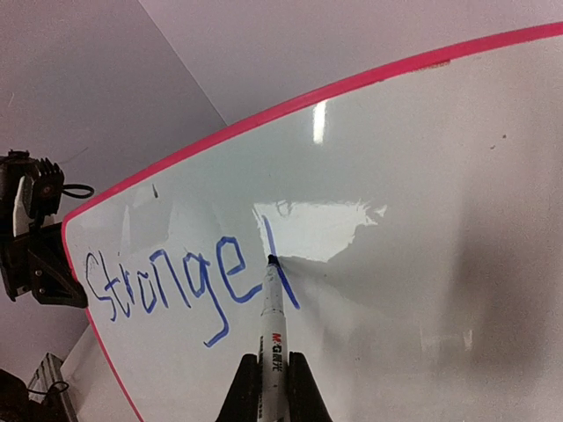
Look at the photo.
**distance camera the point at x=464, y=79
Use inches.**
3.6 inches

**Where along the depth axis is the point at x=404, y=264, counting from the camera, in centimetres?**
11.5 centimetres

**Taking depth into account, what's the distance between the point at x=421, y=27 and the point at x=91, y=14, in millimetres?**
676 millimetres

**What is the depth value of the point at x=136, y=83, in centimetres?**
62.3 centimetres

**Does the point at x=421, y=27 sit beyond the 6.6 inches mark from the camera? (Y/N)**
Y

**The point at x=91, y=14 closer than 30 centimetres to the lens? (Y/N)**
N

